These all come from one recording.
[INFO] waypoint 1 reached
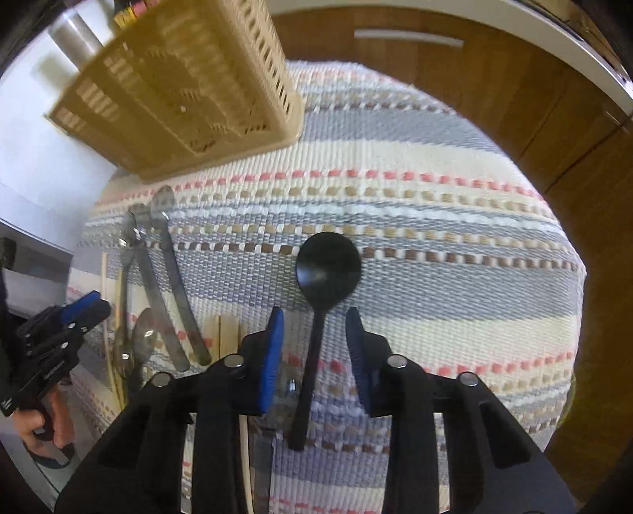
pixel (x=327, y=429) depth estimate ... 5.0 inches
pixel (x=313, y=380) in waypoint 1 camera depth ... 5.3 inches
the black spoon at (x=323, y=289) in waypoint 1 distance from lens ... 5.3 inches
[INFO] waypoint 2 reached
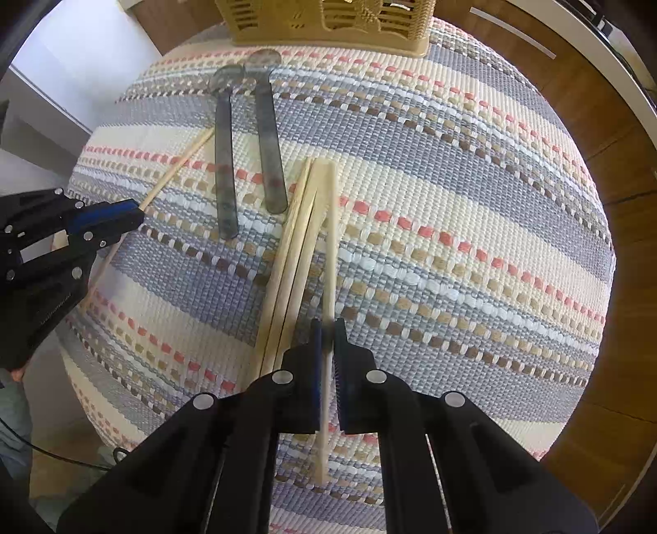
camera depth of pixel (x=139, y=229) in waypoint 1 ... 7.2 inches
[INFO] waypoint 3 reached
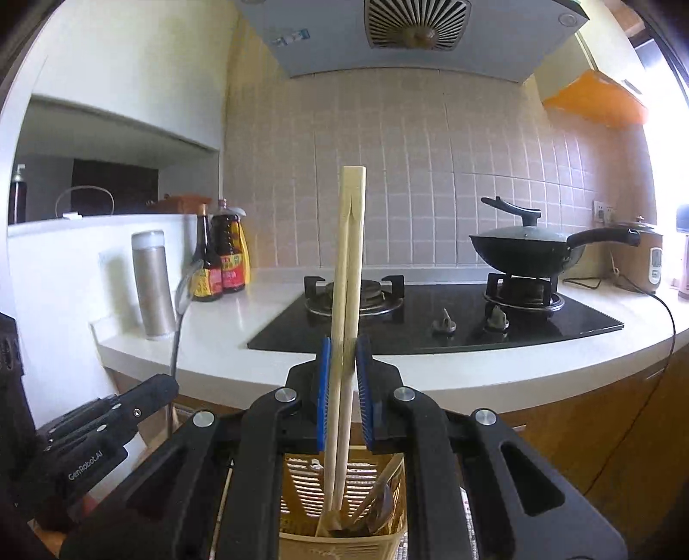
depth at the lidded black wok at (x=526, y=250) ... 16.9 inches
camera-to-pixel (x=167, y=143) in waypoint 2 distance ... 5.4 inches
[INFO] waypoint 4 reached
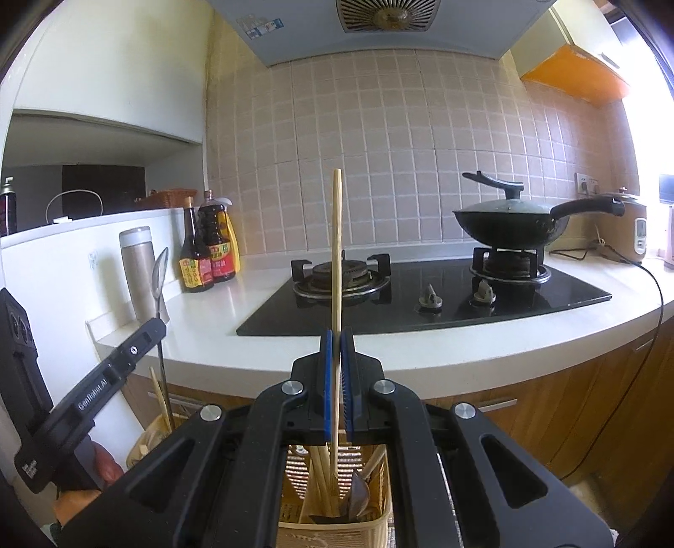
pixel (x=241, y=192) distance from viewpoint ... 32.9 inches
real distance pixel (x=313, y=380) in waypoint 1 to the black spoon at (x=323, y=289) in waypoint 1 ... 2.2 inches
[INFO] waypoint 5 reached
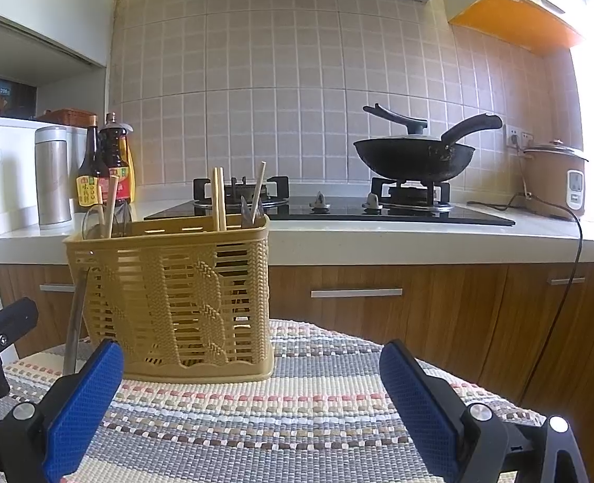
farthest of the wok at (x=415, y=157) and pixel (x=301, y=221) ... the wok at (x=415, y=157)
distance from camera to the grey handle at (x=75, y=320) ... 8.4 inches
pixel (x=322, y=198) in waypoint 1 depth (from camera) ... 6.3 inches
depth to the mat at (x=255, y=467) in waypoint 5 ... 7.2 inches
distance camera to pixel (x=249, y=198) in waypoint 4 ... 33.1 inches
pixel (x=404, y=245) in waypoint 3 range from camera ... 32.5 inches
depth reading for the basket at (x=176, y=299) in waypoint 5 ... 9.9 inches
